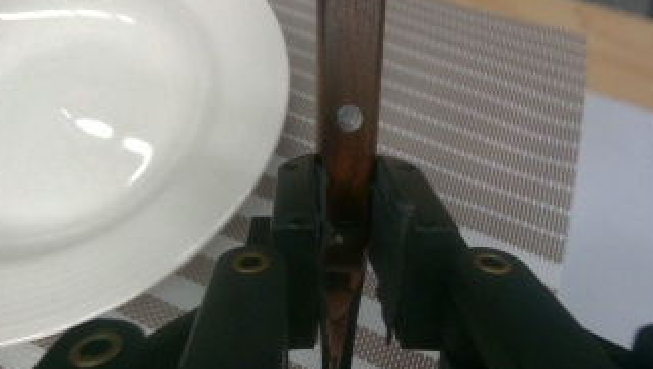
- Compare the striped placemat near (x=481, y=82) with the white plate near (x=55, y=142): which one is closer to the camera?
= white plate
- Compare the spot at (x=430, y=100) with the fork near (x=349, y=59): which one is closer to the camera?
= fork near (x=349, y=59)
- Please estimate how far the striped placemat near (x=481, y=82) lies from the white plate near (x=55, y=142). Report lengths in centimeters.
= 21.3
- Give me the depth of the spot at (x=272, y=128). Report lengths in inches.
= 6.8
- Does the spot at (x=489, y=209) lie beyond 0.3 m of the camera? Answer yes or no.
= No.
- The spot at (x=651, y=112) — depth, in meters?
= 0.234
